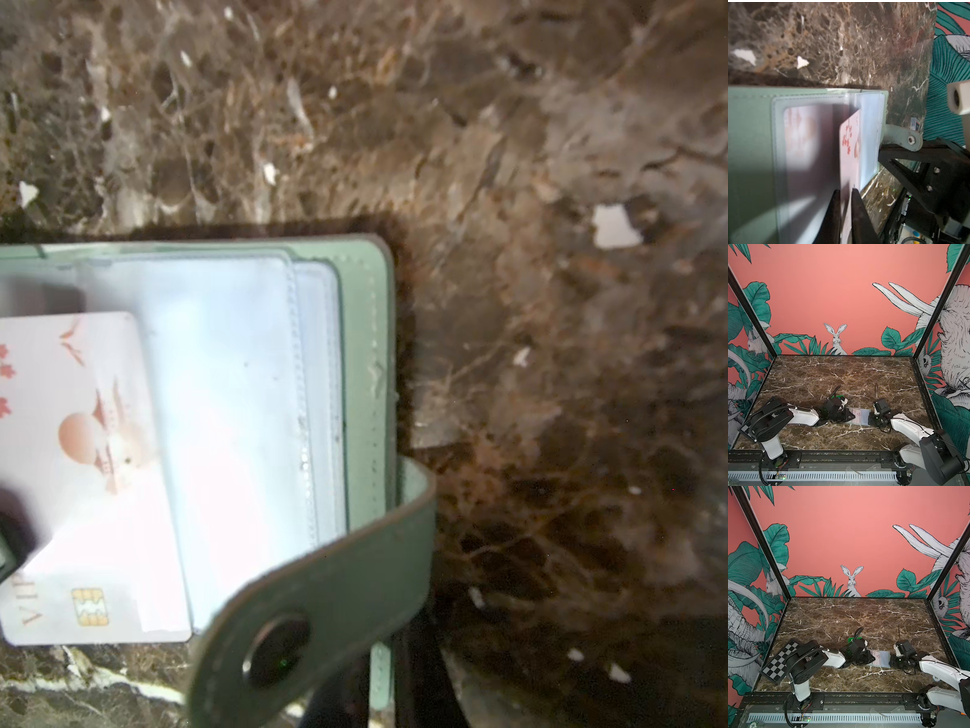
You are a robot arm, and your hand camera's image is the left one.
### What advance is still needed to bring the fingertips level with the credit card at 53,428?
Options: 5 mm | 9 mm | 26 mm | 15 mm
26 mm

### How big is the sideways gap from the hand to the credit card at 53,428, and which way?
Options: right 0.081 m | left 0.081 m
left 0.081 m

